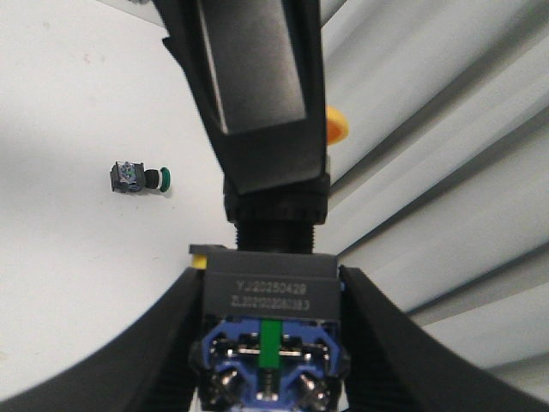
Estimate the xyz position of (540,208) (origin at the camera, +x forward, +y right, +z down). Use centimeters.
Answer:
(43.0, 27.1, 1.2)

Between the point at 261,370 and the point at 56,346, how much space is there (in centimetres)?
45.5

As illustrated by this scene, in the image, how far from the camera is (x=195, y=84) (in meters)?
0.100

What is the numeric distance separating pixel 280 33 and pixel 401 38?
583mm

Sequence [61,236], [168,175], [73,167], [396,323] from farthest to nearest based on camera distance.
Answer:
[168,175] → [73,167] → [61,236] → [396,323]

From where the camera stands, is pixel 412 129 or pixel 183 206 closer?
pixel 412 129

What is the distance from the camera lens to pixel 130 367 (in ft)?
0.221

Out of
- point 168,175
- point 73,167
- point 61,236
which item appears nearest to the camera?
point 61,236

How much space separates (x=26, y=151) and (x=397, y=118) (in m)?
0.497

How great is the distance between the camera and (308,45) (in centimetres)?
9.3

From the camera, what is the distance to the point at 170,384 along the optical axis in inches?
2.99

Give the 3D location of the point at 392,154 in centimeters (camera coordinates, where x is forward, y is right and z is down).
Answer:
(61.9, 17.6, -6.1)

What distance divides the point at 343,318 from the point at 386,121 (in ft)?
1.778

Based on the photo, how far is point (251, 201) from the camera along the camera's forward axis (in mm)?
101

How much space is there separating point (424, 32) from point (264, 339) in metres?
0.580

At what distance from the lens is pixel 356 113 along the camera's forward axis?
25.44 inches

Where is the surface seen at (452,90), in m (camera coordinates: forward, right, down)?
(0.552, 0.234, -0.137)

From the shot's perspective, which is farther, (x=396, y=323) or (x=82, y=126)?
(x=82, y=126)

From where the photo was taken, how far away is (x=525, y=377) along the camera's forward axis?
17.83 inches

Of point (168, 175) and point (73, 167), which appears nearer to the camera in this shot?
point (73, 167)

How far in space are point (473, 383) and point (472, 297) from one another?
0.494 metres

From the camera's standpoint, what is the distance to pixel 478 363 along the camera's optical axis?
48.2 centimetres

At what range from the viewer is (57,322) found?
0.475 meters
